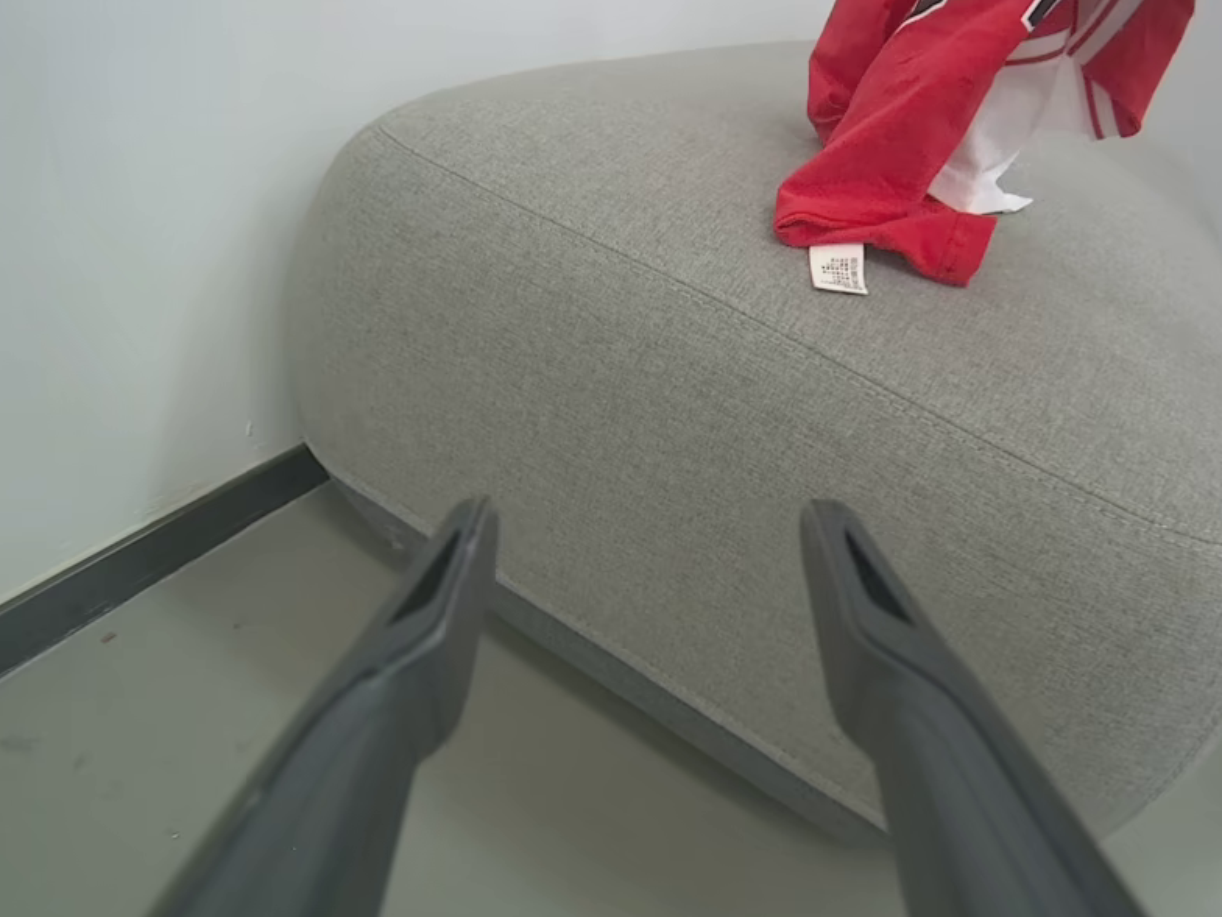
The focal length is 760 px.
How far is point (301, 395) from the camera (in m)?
0.471
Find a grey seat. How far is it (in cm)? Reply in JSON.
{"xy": [579, 354], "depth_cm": 35.8}
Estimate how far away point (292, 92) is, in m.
0.420
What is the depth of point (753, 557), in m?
0.355
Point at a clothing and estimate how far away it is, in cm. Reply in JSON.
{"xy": [1001, 35], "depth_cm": 32.4}
